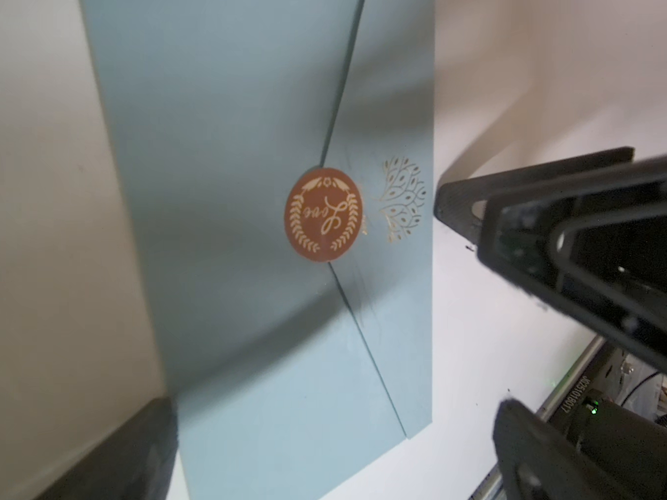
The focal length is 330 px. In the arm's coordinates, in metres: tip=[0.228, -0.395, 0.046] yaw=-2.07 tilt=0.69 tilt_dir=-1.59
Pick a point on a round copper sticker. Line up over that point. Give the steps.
Round copper sticker: at (322, 211)
Where the gripper would land: (288, 368)
Error right in the picture ~ 0.013 m
Error up in the picture ~ 0.053 m
Picture right, in the arm's axes = (cos(yaw), sin(yaw)) = (cos(-2.07), sin(-2.07)) = (-0.479, -0.878)
Picture up, in the arm's axes = (-sin(yaw), cos(yaw)) = (0.878, -0.479)
Move = error right * picture right + error up * picture up = 0.013 * (-0.479, -0.878) + 0.053 * (0.878, -0.479) = (0.040, -0.037) m
New position = tip + move = (0.228, -0.395) + (0.040, -0.037) = (0.268, -0.432) m
Distance to move = sqrt(0.040**2 + (-0.037)**2) = 0.054 m
Lined up already (within 0.02 m)? 0.054 >= 0.02, so no
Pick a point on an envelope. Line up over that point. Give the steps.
Envelope: at (260, 42)
Where the gripper would land: (288, 368)
Error right in the picture ~ -0.009 m
Error up in the picture ~ 0.099 m
Picture right, in the arm's axes = (cos(yaw), sin(yaw)) = (cos(-2.07), sin(-2.07)) = (-0.479, -0.878)
Picture up, in the arm's axes = (-sin(yaw), cos(yaw)) = (0.878, -0.479)
Move = error right * picture right + error up * picture up = -0.009 * (-0.479, -0.878) + 0.099 * (0.878, -0.479) = (0.091, -0.040) m
New position = tip + move = (0.228, -0.395) + (0.091, -0.040) = (0.319, -0.435) m
Distance to move = sqrt(0.091**2 + (-0.040)**2) = 0.099 m
Lined up already (within 0.02 m)? 0.099 >= 0.02, so no
